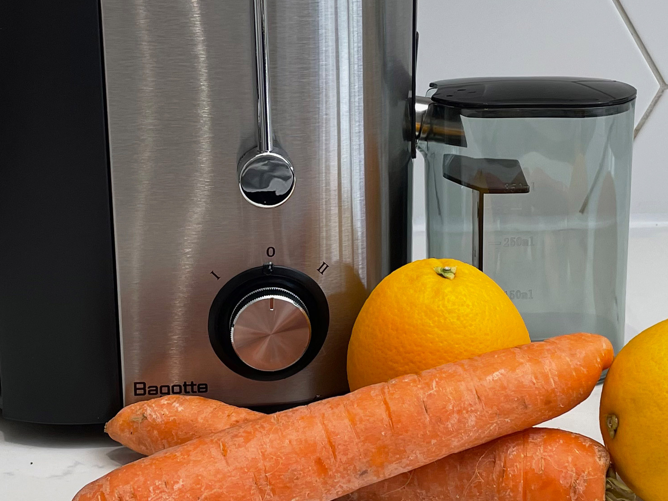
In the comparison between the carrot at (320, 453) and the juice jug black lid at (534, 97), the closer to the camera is the carrot.
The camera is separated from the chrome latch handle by 25.3 inches.
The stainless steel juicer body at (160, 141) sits 25.1 inches from the camera.
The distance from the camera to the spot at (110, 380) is 26.1 inches.
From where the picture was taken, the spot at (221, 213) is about 25.5 inches away.
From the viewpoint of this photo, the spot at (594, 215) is 29.6 inches away.
